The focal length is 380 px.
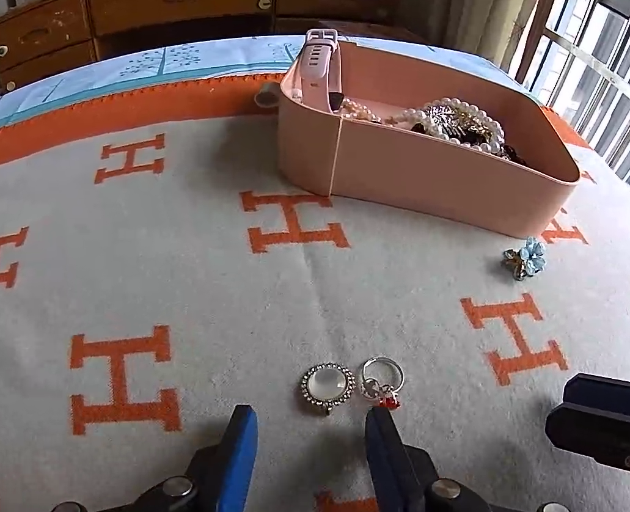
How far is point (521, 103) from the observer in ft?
0.807

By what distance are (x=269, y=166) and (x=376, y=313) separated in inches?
4.28

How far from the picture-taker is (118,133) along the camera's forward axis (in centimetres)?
23.4

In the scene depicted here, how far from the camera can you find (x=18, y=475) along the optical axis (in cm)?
9.2

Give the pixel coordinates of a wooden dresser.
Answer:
[186,7]

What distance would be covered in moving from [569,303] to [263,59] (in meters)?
0.331

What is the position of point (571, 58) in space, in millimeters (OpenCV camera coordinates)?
(579, -488, 627)

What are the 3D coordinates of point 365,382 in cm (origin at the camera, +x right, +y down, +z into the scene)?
(1.9, 4.7, 13.4)

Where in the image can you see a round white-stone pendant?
(328, 390)

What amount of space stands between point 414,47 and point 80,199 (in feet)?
1.405

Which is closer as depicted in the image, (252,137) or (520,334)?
(520,334)

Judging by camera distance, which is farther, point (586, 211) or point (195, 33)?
point (195, 33)

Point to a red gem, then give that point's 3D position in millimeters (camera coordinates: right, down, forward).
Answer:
(385, 379), at (27, 46, 135)

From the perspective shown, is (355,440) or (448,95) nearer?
(355,440)

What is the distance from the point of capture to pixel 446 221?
0.198m

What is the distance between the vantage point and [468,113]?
0.792 feet

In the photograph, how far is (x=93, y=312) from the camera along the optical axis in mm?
142

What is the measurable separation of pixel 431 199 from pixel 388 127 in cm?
4.8

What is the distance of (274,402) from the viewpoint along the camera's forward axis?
126mm

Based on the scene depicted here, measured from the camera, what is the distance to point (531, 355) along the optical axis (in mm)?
148

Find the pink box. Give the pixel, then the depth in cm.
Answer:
(431,178), 18.2 cm
